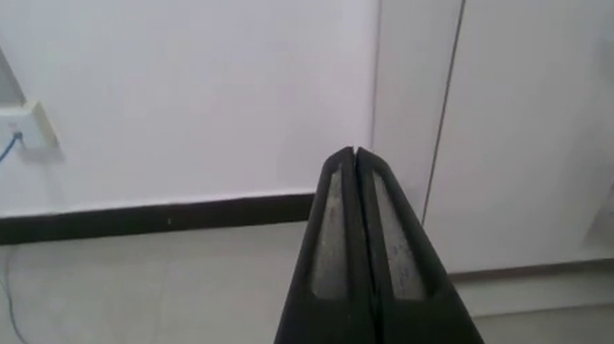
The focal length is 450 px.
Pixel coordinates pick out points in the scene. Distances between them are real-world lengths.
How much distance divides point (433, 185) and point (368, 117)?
0.236 metres

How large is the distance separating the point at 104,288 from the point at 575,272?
761mm

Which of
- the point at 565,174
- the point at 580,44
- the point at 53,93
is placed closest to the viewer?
the point at 580,44

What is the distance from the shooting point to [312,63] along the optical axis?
62.8cm

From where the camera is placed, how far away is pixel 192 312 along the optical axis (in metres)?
0.682

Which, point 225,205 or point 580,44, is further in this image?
point 225,205

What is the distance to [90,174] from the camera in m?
0.701

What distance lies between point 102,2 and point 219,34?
0.146m

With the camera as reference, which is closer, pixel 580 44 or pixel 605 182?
pixel 580 44

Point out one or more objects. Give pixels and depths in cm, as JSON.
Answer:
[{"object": "cabinet", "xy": [538, 94], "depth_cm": 41.6}]

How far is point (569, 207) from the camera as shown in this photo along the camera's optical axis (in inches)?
20.74

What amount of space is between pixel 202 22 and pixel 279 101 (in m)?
0.150

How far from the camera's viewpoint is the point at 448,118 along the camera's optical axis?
42.0 centimetres

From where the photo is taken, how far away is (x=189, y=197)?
0.741 meters

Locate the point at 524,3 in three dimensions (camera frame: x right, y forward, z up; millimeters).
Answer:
(176, 358, 137)

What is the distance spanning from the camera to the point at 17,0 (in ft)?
1.811

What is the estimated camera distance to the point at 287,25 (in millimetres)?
596

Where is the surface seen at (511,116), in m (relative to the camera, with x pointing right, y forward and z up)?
(0.198, 0.428, 0.054)
